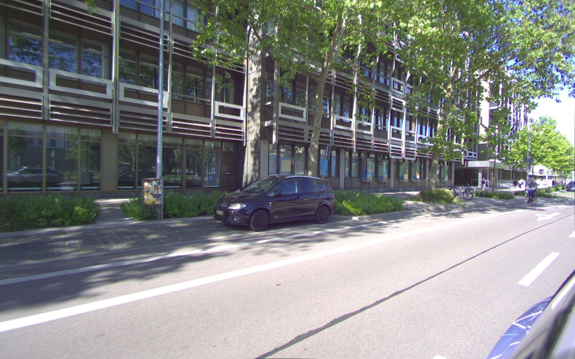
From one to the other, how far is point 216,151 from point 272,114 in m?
5.80

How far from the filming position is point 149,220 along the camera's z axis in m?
8.71

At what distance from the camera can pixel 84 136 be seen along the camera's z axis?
14.0 m

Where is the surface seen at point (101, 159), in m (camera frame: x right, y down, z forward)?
(-8.90, -0.81, 14.51)

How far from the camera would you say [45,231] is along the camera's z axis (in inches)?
277

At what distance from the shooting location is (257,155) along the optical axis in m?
17.7

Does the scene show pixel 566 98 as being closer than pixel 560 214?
No

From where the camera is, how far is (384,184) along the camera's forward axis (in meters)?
26.4

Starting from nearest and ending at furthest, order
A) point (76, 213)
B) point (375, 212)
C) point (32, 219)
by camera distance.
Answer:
point (32, 219) < point (76, 213) < point (375, 212)

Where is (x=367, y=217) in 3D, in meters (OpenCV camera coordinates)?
(3.27, 1.59, 11.66)

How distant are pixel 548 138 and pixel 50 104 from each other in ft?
142

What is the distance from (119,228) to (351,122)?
1880 centimetres

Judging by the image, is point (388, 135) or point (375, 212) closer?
point (375, 212)

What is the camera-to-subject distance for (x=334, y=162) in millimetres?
22958

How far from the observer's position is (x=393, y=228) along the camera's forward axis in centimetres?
927

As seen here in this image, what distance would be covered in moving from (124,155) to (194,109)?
1329 centimetres

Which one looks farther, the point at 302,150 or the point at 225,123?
the point at 302,150

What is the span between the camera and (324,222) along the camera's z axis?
10056 mm

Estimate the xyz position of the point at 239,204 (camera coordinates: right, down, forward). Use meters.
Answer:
(-1.22, 0.76, 8.28)

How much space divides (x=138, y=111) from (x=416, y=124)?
87.7 feet

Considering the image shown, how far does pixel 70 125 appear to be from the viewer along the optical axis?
44.8ft

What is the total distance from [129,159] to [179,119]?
43.3ft

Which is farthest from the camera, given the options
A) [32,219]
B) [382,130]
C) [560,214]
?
[382,130]
